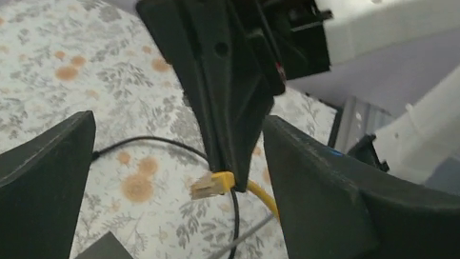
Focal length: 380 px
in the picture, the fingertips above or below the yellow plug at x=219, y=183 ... above
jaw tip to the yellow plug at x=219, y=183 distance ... 2.2in
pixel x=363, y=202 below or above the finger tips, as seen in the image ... below
